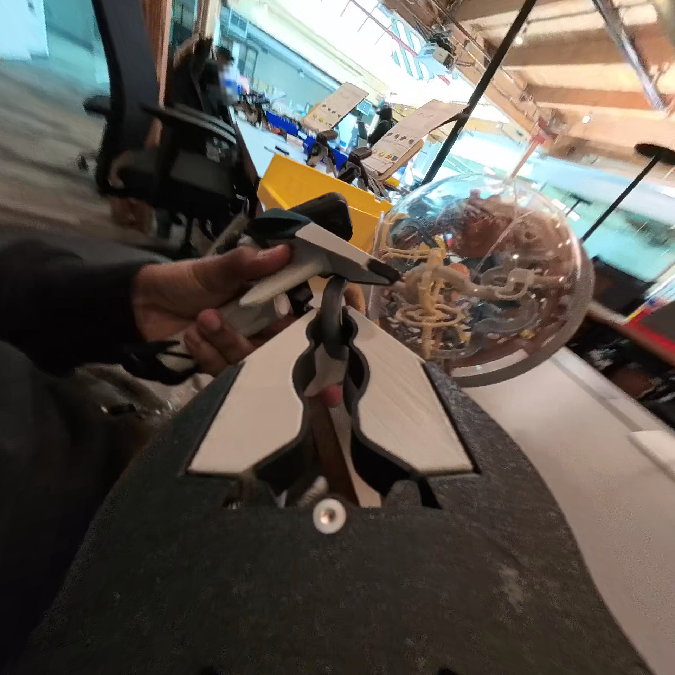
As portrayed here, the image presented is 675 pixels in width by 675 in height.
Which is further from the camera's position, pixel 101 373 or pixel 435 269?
pixel 101 373

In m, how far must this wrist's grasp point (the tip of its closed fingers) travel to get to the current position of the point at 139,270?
0.14

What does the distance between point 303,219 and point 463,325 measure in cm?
12.7

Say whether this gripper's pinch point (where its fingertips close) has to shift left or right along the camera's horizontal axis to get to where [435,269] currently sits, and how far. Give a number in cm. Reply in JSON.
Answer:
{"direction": "right", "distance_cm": 6.6}

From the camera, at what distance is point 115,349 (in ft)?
0.66

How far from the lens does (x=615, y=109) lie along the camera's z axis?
443.7 centimetres

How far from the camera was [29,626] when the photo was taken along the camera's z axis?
0.307 ft

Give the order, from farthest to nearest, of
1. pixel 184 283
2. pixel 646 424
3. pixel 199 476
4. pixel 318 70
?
pixel 318 70
pixel 646 424
pixel 184 283
pixel 199 476

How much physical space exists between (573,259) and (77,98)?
509.2 centimetres

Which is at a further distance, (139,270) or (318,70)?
(318,70)

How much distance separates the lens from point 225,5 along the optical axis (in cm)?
447.6

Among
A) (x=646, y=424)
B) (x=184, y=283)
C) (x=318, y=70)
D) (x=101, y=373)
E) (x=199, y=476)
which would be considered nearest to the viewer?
(x=199, y=476)

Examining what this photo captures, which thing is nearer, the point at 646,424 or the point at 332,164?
the point at 646,424

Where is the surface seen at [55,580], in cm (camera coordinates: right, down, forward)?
(-10.1, 8.7, 10.1)

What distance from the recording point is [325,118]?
2131 millimetres

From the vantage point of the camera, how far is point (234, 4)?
174.90 inches

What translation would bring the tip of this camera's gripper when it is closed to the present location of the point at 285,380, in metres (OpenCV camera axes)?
(-0.016, 0.028, -0.064)

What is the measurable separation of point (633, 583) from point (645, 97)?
6863 mm

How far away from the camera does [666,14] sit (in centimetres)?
203.9

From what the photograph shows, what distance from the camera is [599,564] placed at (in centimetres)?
21.8

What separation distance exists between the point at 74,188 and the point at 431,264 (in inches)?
94.00

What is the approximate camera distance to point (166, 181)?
35.35 inches

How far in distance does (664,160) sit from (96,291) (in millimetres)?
3936

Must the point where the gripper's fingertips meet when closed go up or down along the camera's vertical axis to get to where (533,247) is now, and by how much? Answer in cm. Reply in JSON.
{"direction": "up", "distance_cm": 4.7}

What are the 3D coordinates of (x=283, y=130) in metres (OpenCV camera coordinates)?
(-0.427, -1.644, 2.254)

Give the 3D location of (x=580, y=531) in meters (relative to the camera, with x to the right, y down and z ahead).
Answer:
(0.205, 0.163, 0.238)

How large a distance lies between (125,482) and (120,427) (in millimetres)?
151
